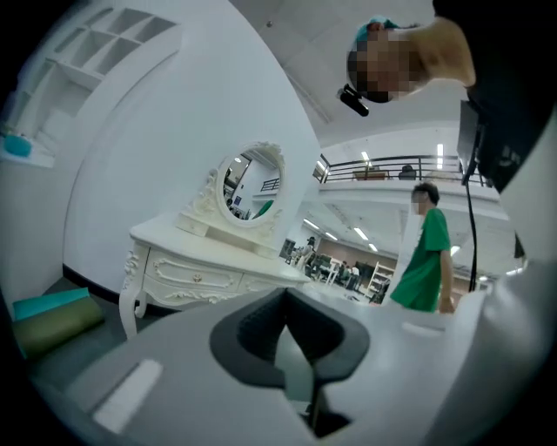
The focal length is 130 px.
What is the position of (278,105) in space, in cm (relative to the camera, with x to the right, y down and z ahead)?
(-1.9, -104.4, 93.5)

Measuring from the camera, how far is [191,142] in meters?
0.645

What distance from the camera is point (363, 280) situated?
227.10 inches

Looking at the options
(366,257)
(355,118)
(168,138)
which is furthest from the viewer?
(366,257)

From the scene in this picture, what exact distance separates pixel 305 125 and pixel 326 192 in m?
2.549

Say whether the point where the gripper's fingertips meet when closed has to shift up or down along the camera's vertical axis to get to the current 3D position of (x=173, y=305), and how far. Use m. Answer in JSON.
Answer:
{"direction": "down", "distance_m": 0.269}

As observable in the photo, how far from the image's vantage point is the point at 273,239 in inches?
44.41

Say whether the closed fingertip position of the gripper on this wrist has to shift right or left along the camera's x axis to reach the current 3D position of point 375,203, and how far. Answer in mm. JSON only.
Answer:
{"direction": "right", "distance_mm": 2055}

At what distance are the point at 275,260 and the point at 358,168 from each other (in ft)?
11.899

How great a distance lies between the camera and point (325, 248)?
247.82 inches

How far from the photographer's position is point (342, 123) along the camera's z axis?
11.244 ft

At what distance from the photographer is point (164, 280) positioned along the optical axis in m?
0.364

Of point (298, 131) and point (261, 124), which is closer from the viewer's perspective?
point (261, 124)

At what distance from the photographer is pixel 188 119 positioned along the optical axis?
597 mm

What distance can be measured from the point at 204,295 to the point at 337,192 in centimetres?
346.5

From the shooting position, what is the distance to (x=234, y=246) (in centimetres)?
84.1

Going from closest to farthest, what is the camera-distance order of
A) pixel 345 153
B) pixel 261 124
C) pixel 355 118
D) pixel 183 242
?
pixel 183 242, pixel 261 124, pixel 355 118, pixel 345 153

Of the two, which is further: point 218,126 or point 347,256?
point 347,256

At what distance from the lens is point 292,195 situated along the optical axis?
1.186 m

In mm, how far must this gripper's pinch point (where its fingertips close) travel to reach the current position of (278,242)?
1061

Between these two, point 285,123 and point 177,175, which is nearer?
point 177,175

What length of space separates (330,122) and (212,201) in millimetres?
5079

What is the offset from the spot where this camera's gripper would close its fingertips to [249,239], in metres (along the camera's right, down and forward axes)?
(-0.220, 0.051, 0.778)

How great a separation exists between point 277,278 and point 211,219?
545 millimetres

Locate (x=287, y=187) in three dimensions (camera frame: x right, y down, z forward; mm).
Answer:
(65, -320, 1134)

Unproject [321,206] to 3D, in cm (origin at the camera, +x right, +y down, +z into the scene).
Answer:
(139.0, -57.6, 430.4)

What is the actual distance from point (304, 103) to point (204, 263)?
534.2 cm
